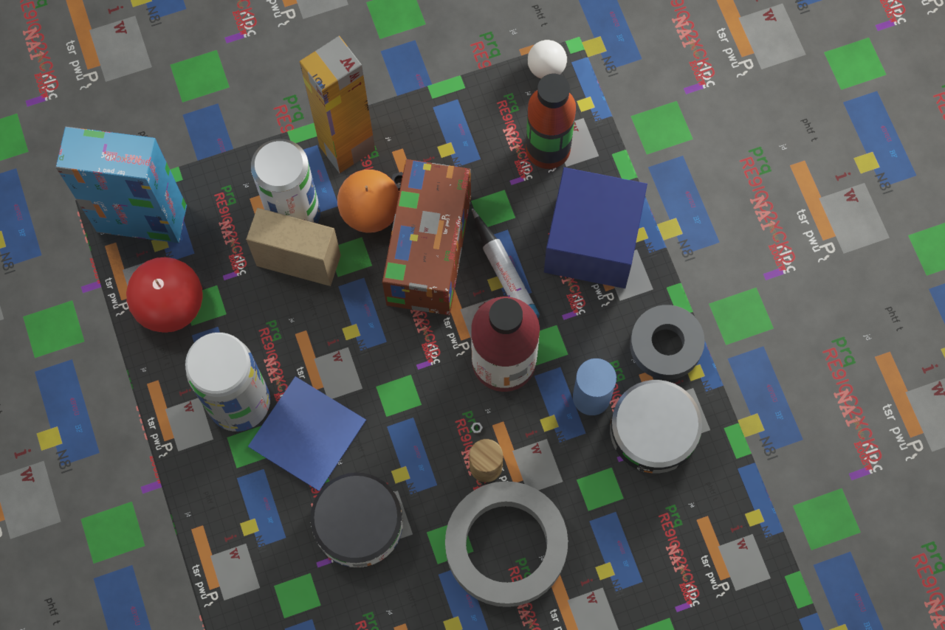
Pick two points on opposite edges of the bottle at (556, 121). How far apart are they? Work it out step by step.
Real size ≈ 4.5 cm
Edges: (527, 119), (574, 123)
Apparent size = √((574 − 527)² + (123 − 119)²) = 47 px
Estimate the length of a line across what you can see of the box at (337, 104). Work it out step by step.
Real size ≈ 5.5 cm
Edges: (311, 111), (366, 98)
Apparent size = √((366 − 311)² + (111 − 98)²) = 57 px
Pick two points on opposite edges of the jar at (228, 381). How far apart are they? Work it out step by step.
Real size ≈ 5.8 cm
Edges: (198, 396), (257, 367)
Apparent size = √((257 − 198)² + (396 − 367)²) = 66 px
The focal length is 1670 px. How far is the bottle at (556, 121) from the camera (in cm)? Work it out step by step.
Depth = focal length × real size ÷ apparent size = 1670 × 4.5 ÷ 47 = 159.9 cm
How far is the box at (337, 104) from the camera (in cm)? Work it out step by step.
Depth = focal length × real size ÷ apparent size = 1670 × 5.5 ÷ 57 = 161.1 cm
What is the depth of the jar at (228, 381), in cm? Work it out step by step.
Depth = focal length × real size ÷ apparent size = 1670 × 5.8 ÷ 66 = 146.8 cm
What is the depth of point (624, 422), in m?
1.58
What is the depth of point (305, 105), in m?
2.60
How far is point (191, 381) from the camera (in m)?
1.48
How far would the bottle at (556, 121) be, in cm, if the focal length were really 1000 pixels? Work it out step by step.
Depth = focal length × real size ÷ apparent size = 1000 × 4.5 ÷ 47 = 95.7 cm
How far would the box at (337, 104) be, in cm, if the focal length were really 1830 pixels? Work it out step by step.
Depth = focal length × real size ÷ apparent size = 1830 × 5.5 ÷ 57 = 176.6 cm
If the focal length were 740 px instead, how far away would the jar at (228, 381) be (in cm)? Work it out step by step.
Depth = focal length × real size ÷ apparent size = 740 × 5.8 ÷ 66 = 65.0 cm
